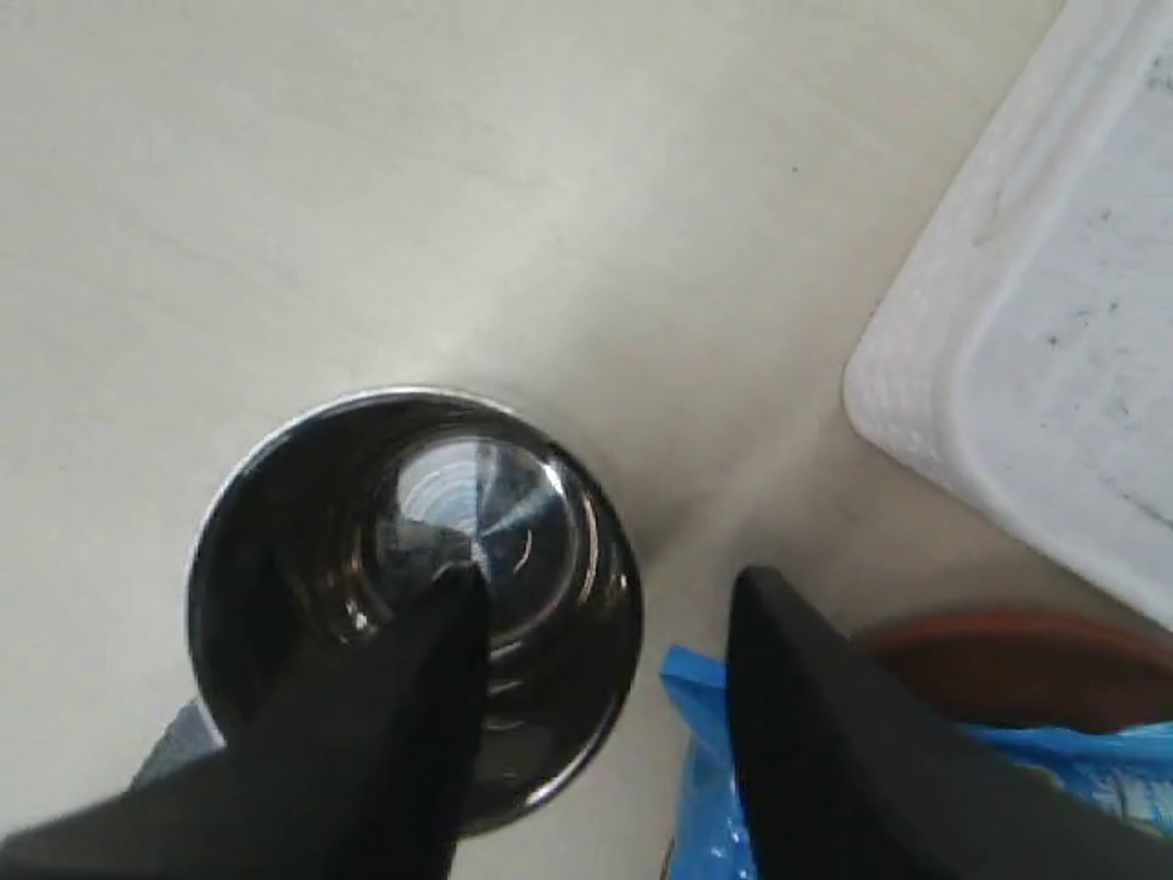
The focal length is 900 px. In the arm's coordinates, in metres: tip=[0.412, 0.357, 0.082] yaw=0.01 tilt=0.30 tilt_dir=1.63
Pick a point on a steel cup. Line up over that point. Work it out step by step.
Steel cup: pixel (460, 497)
Going straight down, the gripper lands at: (591, 544)
Gap right in the picture ≈ -0.028 m
Gap up in the picture ≈ 0.009 m
Picture right, in the arm's axes = (cos(yaw), sin(yaw)) = (cos(0.01), sin(0.01)) = (1.000, 0.010)
Picture up, in the arm's axes = (-sin(yaw), cos(yaw)) = (-0.010, 1.000)
Move = gap right × picture right + gap up × picture up = -0.028 × (1.000, 0.010) + 0.009 × (-0.010, 1.000) = (-0.028, 0.009) m
New position = tip + move = (0.412, 0.357) + (-0.028, 0.009) = (0.384, 0.366) m
Distance to move = √((-0.028)² + 0.009²) = 0.029 m
Lined up before the move (within 0.02 m)? 0.029 ≥ 0.02, so no
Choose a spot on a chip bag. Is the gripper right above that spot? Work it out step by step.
Chip bag: pixel (706, 791)
Going straight down, the gripper lands at: (591, 544)
Gap right in the picture ≈ 0.024 m
Gap up in the picture ≈ -0.047 m
Picture right, in the arm's axes = (cos(yaw), sin(yaw)) = (cos(0.01), sin(0.01)) = (1.000, 0.010)
Picture up, in the arm's axes = (-sin(yaw), cos(yaw)) = (-0.010, 1.000)
Move = gap right × picture right + gap up × picture up = 0.024 × (1.000, 0.010) + (-0.047) × (-0.010, 1.000) = (0.024, -0.047) m
New position = tip + move = (0.412, 0.357) + (0.024, -0.047) = (0.436, 0.310) m
Distance to move = √(0.024² + (-0.047)²) = 0.053 m
Lined up (within 0.02 m)? 0.053 ≥ 0.02, so no
